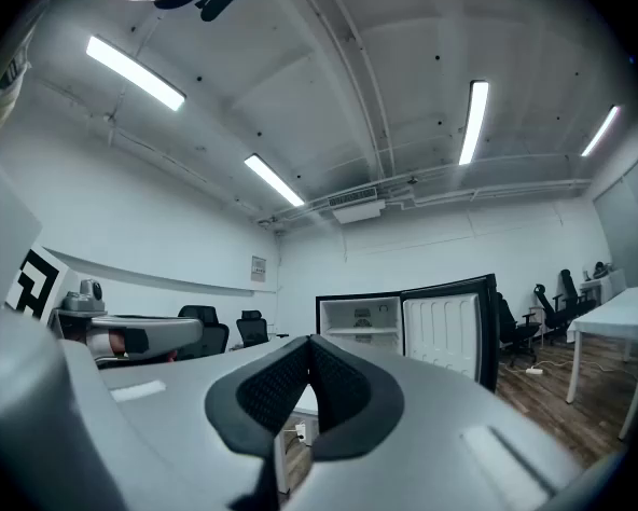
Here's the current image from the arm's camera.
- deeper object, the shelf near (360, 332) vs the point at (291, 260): The point at (291, 260).
